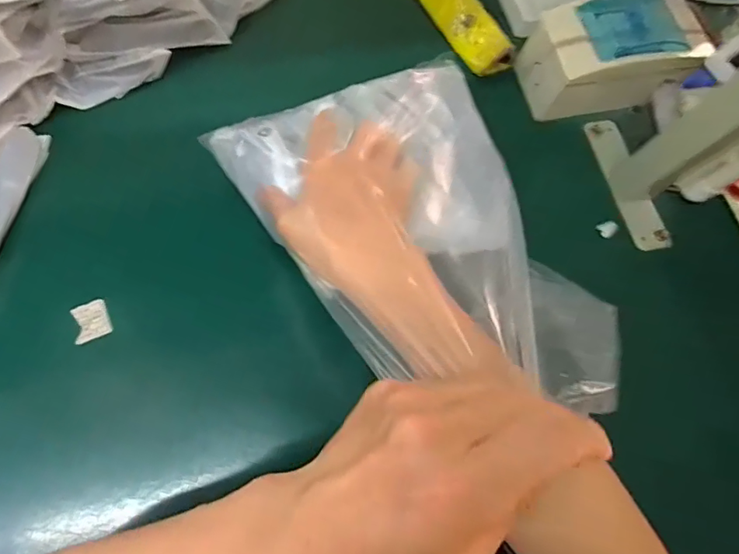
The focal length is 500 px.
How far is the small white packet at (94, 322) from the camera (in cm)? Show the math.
Edges: (74, 341), (112, 328)
Real span ~ 3.2 cm
Span in the image = sqrt((112 - 74)**2 + (341 - 328)**2) = 40 px
Depth = focal length * real span / span in the image = 500 * 3.2 / 40 = 40.0 cm
